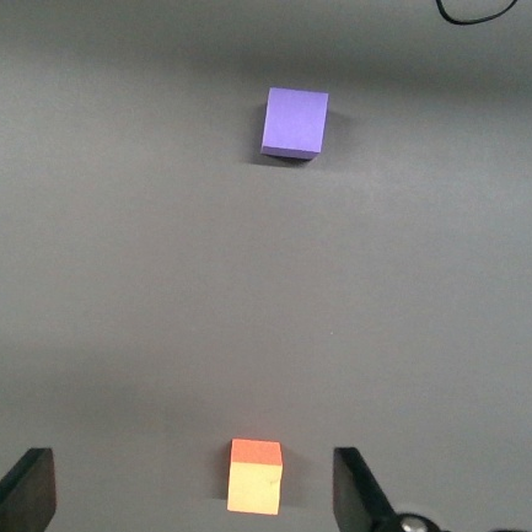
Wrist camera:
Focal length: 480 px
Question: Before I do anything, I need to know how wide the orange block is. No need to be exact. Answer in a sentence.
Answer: The estimated width of the orange block is 2 inches.

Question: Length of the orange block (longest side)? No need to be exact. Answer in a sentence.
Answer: At its longest, the orange block measures roughly 3 inches.

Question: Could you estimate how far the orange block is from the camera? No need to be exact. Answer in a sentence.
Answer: Measured from the camera, the orange block is 22 inches away.

